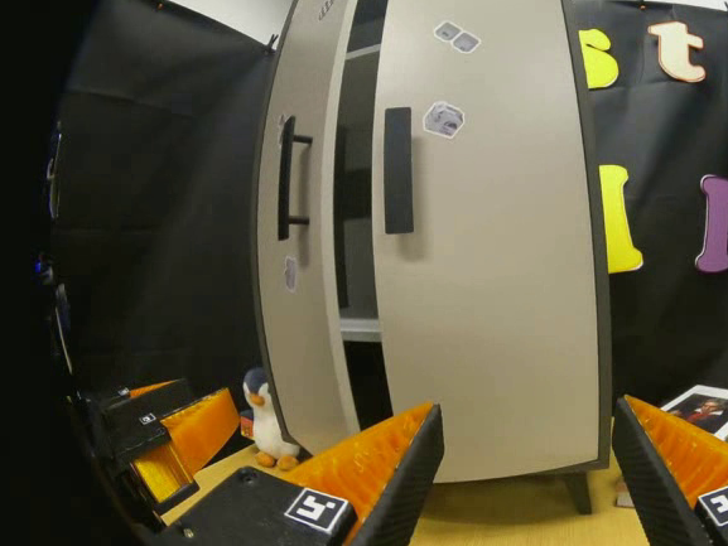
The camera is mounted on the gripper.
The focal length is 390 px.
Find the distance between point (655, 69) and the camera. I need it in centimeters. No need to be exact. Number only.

67

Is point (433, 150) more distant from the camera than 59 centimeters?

nope

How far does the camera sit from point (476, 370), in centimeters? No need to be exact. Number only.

37

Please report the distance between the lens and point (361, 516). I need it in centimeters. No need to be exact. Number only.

8

